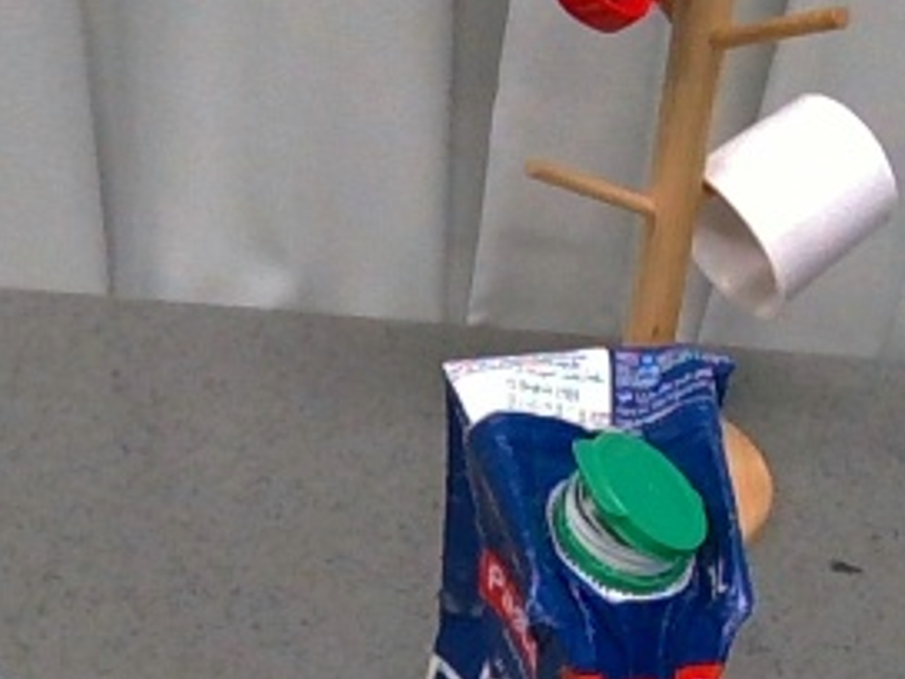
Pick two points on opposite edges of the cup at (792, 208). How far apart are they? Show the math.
Physical size ≈ 6.4 cm
Endpoints: (732, 137), (835, 259)
Size in pixels = √((835 − 732)² + (259 − 137)²) = 160 px
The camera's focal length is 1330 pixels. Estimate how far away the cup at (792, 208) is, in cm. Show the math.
Depth = focal length × physical size / size in pixels = 1330 × 6.4 / 160 = 53.2 cm
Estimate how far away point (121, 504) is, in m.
0.579
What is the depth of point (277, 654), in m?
0.507
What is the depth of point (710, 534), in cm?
27.7
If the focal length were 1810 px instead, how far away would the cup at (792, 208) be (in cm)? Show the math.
Depth = focal length × physical size / size in pixels = 1810 × 6.4 / 160 = 72.4 cm
